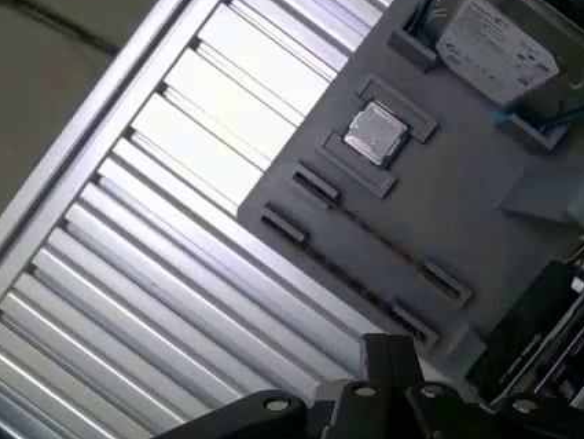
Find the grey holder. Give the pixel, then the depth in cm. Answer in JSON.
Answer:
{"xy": [485, 205], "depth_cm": 36.1}

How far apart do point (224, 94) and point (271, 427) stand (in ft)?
1.00

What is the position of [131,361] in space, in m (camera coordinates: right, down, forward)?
(-0.113, 0.100, 0.405)

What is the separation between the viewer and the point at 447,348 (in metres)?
0.37

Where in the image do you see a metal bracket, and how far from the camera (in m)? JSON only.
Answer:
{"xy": [557, 329], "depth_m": 0.294}

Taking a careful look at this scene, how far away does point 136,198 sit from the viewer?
1.296 ft

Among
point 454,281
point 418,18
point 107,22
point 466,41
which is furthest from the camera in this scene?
point 107,22

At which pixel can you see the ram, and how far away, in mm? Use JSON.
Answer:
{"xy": [374, 244], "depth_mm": 371}

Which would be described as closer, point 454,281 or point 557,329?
point 557,329

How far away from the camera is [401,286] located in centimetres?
37.2

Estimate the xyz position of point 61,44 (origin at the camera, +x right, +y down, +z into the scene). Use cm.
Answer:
(-49.1, -37.4, 118.8)

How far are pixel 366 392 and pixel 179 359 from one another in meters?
0.30

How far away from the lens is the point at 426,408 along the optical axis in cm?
11.0

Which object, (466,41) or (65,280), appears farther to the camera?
(65,280)

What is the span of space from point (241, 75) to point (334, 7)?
0.265 ft

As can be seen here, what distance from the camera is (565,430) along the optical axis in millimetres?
106

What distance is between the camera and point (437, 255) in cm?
36.8

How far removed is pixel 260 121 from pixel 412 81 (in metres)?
0.11

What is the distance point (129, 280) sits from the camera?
1.316 ft

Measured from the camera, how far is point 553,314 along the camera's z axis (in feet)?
0.97
